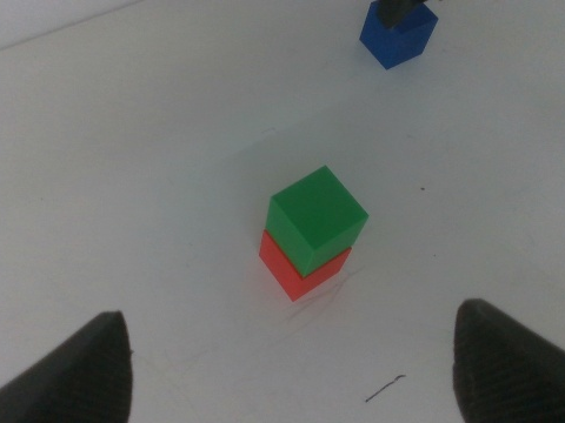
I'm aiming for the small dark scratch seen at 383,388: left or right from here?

Right, as far as I can tell.

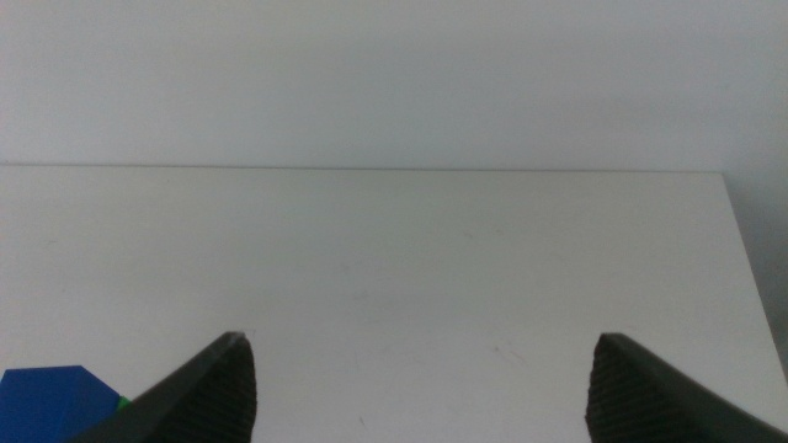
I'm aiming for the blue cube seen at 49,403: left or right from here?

Left, as far as I can tell.

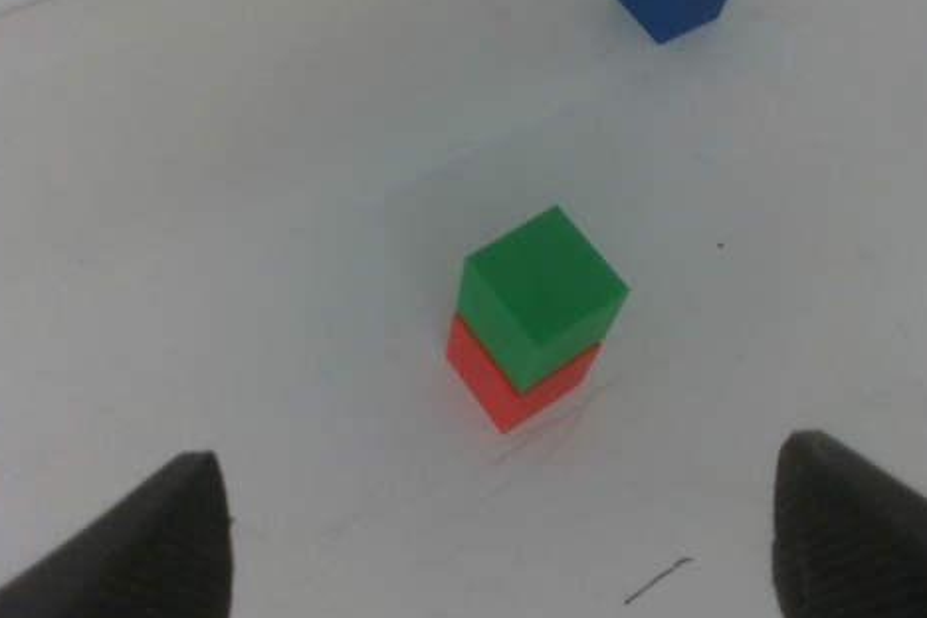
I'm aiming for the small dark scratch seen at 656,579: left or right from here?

Right, as far as I can tell.

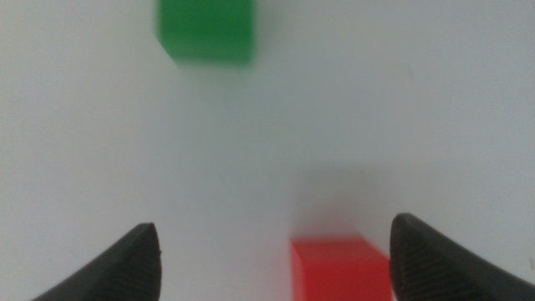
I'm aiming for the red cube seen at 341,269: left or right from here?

Right, as far as I can tell.

